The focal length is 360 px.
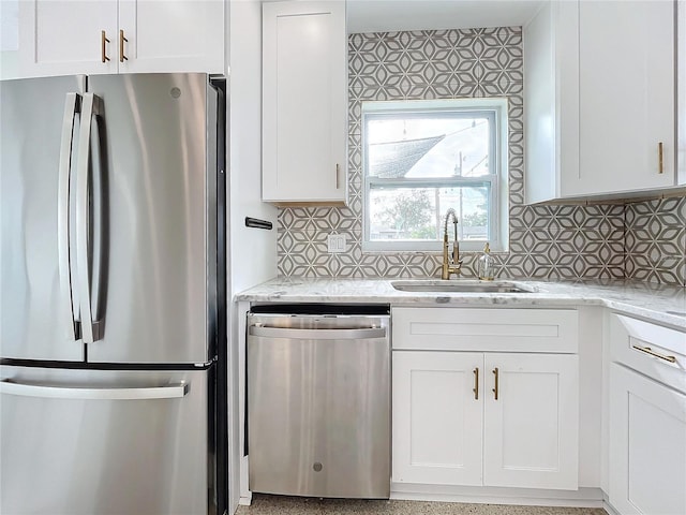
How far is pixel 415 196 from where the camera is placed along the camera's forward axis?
2.31m

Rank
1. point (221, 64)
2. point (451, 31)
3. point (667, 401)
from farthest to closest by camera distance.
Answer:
point (451, 31), point (221, 64), point (667, 401)

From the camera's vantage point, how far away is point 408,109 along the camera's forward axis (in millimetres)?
2287

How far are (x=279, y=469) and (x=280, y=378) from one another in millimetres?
380

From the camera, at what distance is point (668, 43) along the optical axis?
4.54ft

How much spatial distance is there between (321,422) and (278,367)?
28 centimetres

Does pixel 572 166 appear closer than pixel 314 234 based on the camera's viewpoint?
Yes

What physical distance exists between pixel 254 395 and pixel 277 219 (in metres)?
1.10

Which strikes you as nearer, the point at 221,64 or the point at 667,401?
the point at 667,401

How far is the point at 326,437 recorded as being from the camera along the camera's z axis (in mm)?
1469

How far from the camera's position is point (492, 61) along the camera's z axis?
216cm

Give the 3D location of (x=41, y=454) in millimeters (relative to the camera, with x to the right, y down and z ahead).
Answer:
(-1140, 743, 1370)

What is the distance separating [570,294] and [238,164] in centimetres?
150

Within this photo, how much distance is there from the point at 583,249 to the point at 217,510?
2269mm

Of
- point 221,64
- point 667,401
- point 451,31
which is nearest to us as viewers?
point 667,401

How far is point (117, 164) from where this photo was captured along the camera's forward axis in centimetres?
131

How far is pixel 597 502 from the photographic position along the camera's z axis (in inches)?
59.9

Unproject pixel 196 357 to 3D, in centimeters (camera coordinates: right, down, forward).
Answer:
(-54, 37, 134)

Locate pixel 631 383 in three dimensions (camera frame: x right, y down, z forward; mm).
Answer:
(1044, 455, 1311)

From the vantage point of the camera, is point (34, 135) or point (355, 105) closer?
point (34, 135)

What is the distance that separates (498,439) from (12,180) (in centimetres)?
214

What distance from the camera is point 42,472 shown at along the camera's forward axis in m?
1.37

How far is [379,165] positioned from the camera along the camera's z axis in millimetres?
2332
